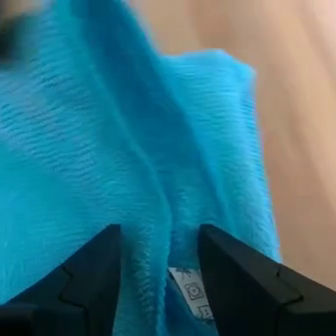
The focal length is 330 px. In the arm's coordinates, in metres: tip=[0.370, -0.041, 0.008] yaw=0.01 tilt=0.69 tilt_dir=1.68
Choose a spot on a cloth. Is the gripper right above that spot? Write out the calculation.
Cloth: at (151, 215)
Where the gripper would land: (165, 238)
Error right in the picture: about -0.005 m
Error up in the picture: about 0.008 m
Picture right, in the arm's axes = (cos(yaw), sin(yaw)) = (cos(0.01), sin(0.01)) = (1.000, 0.010)
Picture up, in the arm's axes = (-sin(yaw), cos(yaw)) = (-0.010, 1.000)
Move = error right * picture right + error up * picture up = -0.005 * (1.000, 0.010) + 0.008 * (-0.010, 1.000) = (-0.005, 0.008) m
Goal = tip + move = (0.370, -0.041) + (-0.005, 0.008) = (0.365, -0.033) m
Distance to move = sqrt((-0.005)^2 + 0.008^2) = 0.009 m
Lined up (within 0.02 m)? 0.009 < 0.02, so yes
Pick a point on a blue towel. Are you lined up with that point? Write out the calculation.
Blue towel: at (156, 239)
Where the gripper would land: (165, 238)
Error right in the picture: about -0.004 m
Error up in the picture: about 0.000 m
Picture right, in the arm's axes = (cos(yaw), sin(yaw)) = (cos(0.01), sin(0.01)) = (1.000, 0.010)
Picture up, in the arm's axes = (-sin(yaw), cos(yaw)) = (-0.010, 1.000)
Move = error right * picture right + error up * picture up = -0.004 * (1.000, 0.010) + 0.000 * (-0.010, 1.000) = (-0.004, 0.000) m
Goal = tip + move = (0.370, -0.041) + (-0.004, 0.000) = (0.366, -0.041) m
Distance to move = sqrt((-0.004)^2 + 0.000^2) = 0.004 m
Lined up (within 0.02 m)? 0.004 < 0.02, so yes
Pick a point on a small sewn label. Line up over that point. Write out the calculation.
Small sewn label: at (189, 292)
Where the gripper would land: (165, 238)
Error right in the picture: about 0.007 m
Error up in the picture: about -0.018 m
Picture right, in the arm's axes = (cos(yaw), sin(yaw)) = (cos(0.01), sin(0.01)) = (1.000, 0.010)
Picture up, in the arm's axes = (-sin(yaw), cos(yaw)) = (-0.010, 1.000)
Move = error right * picture right + error up * picture up = 0.007 * (1.000, 0.010) + (-0.018) * (-0.010, 1.000) = (0.007, -0.018) m
Goal = tip + move = (0.370, -0.041) + (0.007, -0.018) = (0.377, -0.059) m
Distance to move = sqrt(0.007^2 + (-0.018)^2) = 0.019 m
Lined up to begin with (within 0.02 m)? 0.019 < 0.02, so yes
